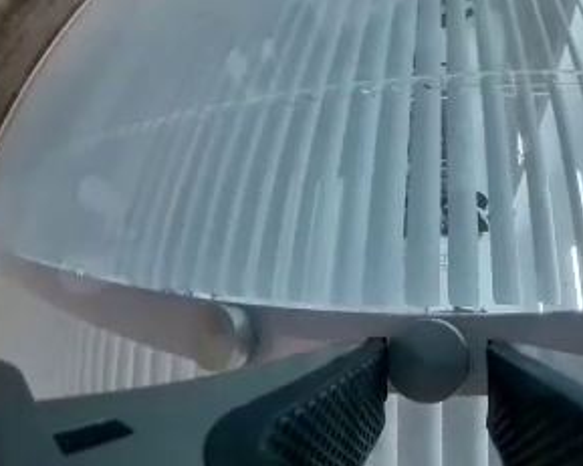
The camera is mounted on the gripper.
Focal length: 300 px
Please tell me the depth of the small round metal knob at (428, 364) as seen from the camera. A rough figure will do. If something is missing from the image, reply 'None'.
About 11 cm
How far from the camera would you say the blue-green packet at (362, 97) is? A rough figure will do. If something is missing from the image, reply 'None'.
None
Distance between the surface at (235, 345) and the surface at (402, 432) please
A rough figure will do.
About 8 cm
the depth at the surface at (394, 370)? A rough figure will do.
About 11 cm
